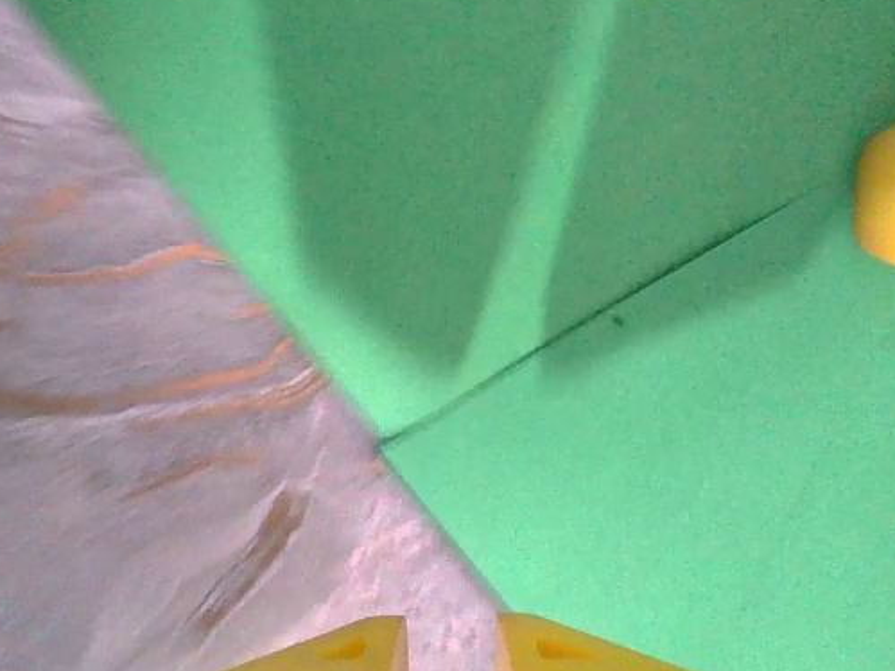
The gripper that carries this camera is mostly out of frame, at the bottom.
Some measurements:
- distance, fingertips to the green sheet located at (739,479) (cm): 5.9
